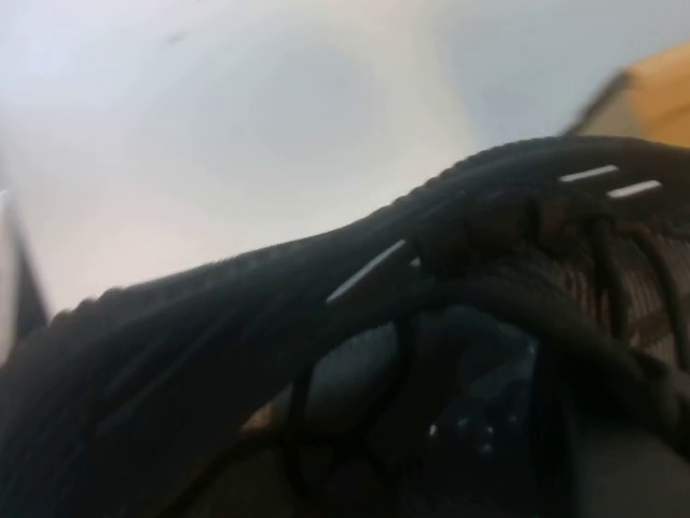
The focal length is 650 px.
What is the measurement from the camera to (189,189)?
41.6 centimetres

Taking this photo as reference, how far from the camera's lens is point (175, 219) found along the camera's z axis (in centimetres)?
41.3

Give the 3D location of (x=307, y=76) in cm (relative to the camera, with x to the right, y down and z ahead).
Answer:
(-1.9, -12.6, 43.2)

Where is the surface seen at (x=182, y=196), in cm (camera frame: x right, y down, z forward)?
(-9.8, -4.4, 41.5)

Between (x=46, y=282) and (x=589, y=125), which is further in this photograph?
(x=46, y=282)

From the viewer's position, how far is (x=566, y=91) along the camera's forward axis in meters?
0.428

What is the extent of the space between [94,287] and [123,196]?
0.060 m

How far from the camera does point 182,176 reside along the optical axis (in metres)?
0.418

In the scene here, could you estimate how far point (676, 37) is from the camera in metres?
0.436

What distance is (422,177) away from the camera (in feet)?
1.367

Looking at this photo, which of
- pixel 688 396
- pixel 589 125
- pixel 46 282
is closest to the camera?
pixel 688 396

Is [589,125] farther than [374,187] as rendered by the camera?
No

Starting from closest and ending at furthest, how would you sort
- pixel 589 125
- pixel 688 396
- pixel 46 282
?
pixel 688 396 < pixel 589 125 < pixel 46 282

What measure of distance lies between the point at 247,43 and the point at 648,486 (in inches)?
16.33

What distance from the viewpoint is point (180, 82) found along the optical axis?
0.430 m

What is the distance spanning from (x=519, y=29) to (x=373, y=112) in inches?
4.49

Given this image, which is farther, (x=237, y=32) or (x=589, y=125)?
(x=237, y=32)

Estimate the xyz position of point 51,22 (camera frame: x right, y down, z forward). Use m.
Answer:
(-0.192, -0.164, 0.441)

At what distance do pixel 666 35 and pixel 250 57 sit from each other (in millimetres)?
278

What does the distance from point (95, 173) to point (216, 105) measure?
0.089 meters

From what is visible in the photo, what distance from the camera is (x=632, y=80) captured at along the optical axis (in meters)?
0.299

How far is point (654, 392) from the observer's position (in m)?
0.096

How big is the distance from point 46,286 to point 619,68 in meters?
0.394
